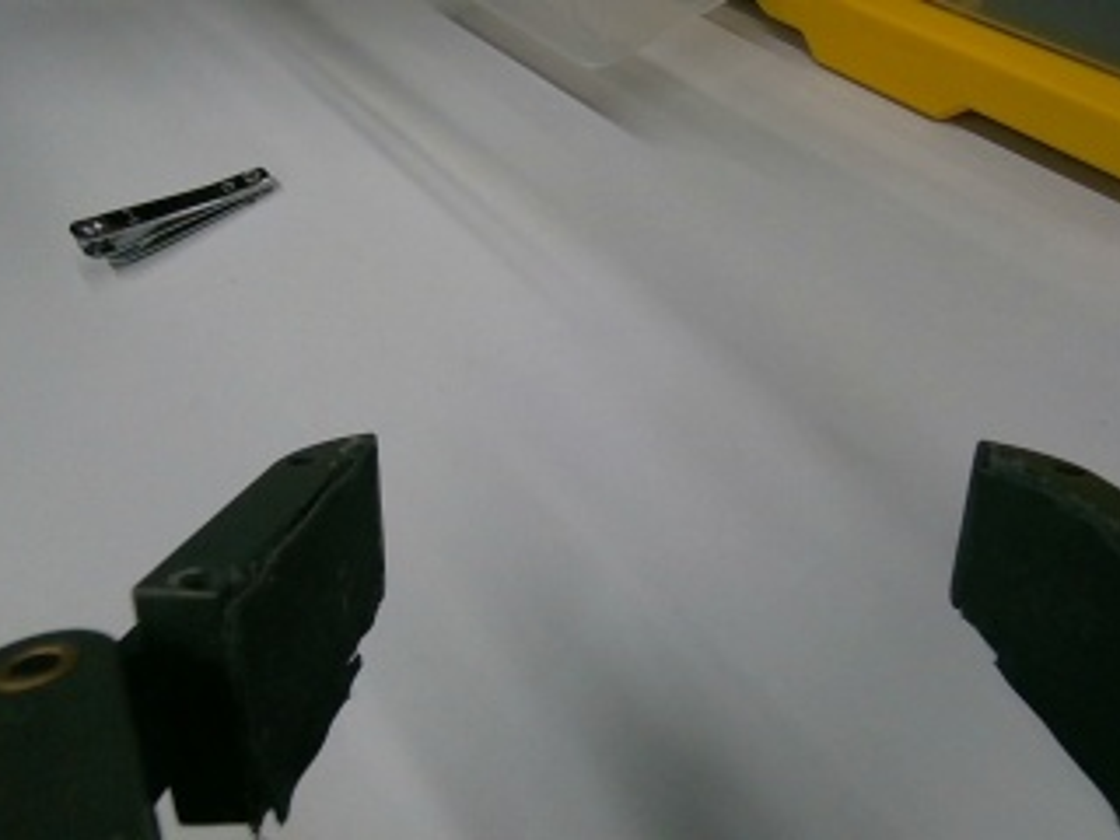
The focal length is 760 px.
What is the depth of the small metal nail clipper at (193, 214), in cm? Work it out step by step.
Actual span: about 5.6 cm
Endpoints: (83, 248), (271, 192)
Span in the image = sqrt((271 - 83)^2 + (248 - 192)^2) = 196 px
Depth = focal length * actual span / span in the image = 760 * 5.6 / 196 = 21.7 cm
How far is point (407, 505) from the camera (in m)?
0.171
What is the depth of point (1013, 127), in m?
0.218
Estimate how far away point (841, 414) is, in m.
0.174
